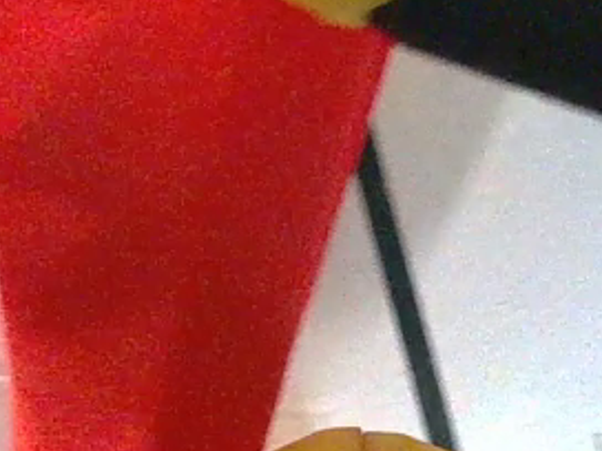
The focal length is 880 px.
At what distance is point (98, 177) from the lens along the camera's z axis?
8.4 cm

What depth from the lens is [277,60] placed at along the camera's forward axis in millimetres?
91

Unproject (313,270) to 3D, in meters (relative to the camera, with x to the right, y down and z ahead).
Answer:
(0.001, 0.005, 0.096)

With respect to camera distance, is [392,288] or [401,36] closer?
[401,36]

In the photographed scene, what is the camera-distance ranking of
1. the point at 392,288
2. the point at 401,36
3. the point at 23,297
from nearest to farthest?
the point at 401,36
the point at 23,297
the point at 392,288

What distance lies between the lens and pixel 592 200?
11.7cm

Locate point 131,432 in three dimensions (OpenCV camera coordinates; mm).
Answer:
(-17, 20, 89)

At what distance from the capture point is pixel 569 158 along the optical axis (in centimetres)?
11.4

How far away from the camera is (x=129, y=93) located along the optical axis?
85 mm

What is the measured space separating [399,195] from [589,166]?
0.03 meters

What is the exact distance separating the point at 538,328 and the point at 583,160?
23 mm

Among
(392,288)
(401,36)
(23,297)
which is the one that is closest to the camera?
(401,36)

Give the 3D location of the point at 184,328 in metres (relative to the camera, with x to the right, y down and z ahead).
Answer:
(-0.012, 0.010, 0.090)

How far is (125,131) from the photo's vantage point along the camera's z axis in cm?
8.5

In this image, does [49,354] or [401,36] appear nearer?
[401,36]

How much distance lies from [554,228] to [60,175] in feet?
0.21

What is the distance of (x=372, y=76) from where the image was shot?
0.10 m

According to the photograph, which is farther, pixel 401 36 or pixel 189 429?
pixel 189 429

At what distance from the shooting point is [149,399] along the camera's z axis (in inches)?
3.53

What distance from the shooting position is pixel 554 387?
0.12 metres
